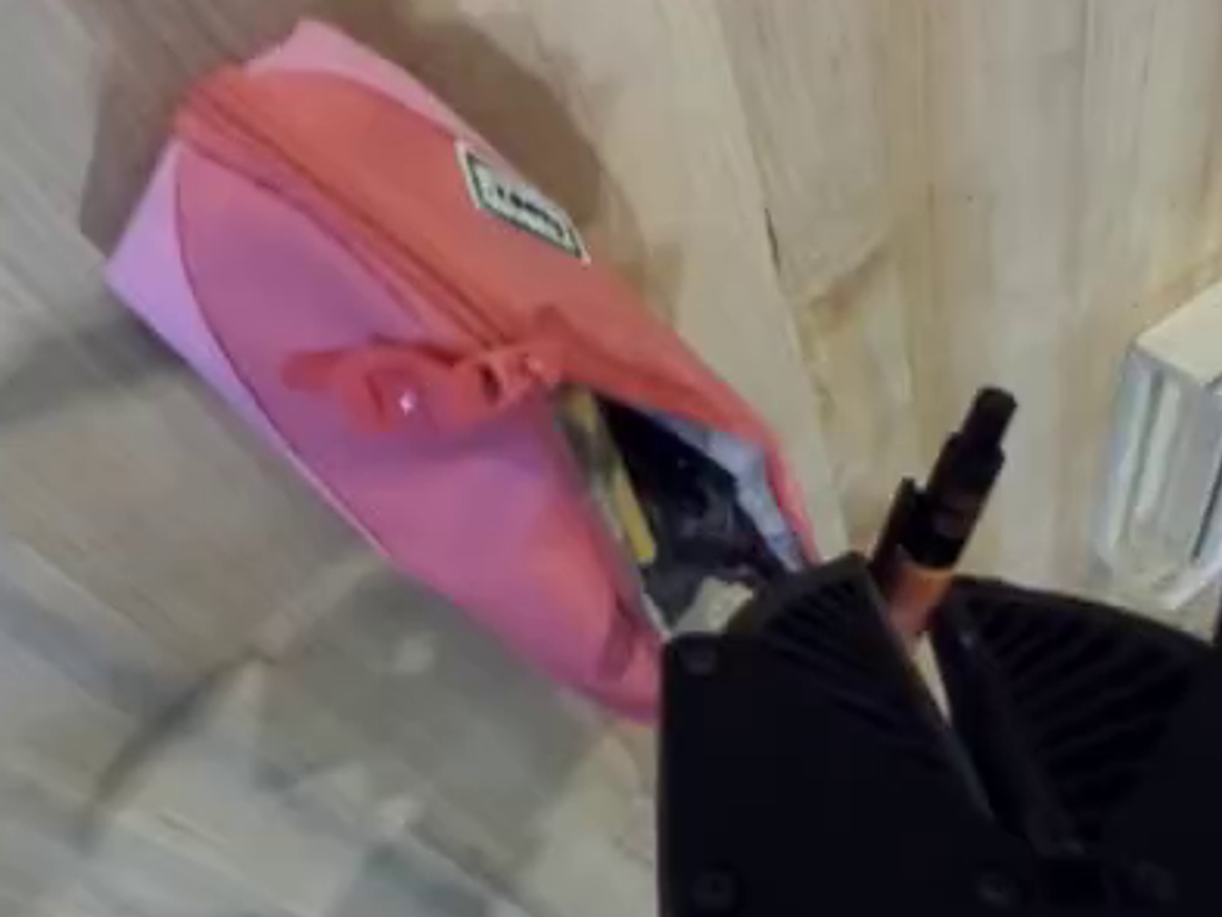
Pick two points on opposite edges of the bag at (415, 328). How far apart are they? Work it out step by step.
Real span ≈ 14.1 cm
Edges: (186, 99), (617, 530)
Span in pixels = √((617 − 186)² + (530 − 99)²) = 610 px
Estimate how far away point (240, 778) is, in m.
0.39
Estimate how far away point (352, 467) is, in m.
0.28
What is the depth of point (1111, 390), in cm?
57.2
